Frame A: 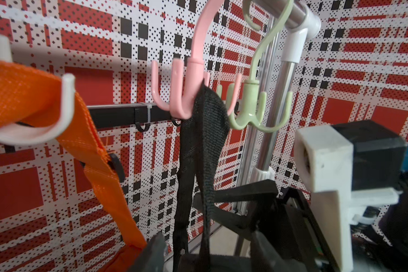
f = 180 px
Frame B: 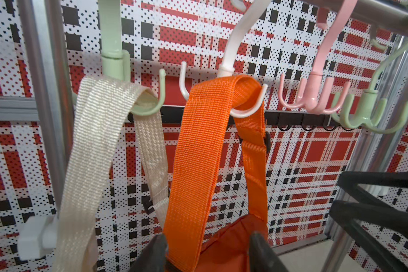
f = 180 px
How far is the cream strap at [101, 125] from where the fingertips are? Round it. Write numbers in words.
Eight centimetres
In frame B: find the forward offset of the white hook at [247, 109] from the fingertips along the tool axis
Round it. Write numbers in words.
Twelve centimetres
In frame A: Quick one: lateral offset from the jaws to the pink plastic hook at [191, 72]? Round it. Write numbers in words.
Left one centimetre
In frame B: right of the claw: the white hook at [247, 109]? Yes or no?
Yes
